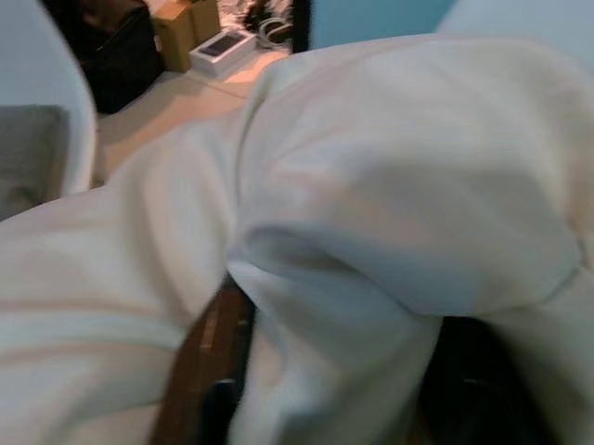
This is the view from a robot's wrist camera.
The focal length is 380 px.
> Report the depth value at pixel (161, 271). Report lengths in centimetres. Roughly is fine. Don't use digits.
Ten centimetres
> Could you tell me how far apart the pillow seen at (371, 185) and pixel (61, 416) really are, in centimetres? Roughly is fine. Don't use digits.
Seven centimetres
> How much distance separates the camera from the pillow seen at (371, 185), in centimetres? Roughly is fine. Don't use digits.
Six centimetres
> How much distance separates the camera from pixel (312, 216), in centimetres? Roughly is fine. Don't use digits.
Six centimetres
